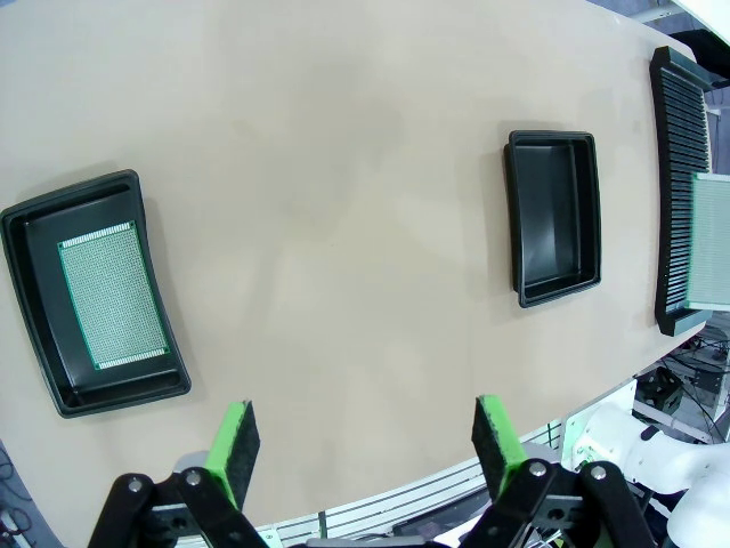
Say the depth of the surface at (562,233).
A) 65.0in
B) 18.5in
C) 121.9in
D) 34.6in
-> B
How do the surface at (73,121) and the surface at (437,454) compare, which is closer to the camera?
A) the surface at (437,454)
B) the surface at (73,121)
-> B
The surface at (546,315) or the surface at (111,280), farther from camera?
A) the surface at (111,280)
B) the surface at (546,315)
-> B
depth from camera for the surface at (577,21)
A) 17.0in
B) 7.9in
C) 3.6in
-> A
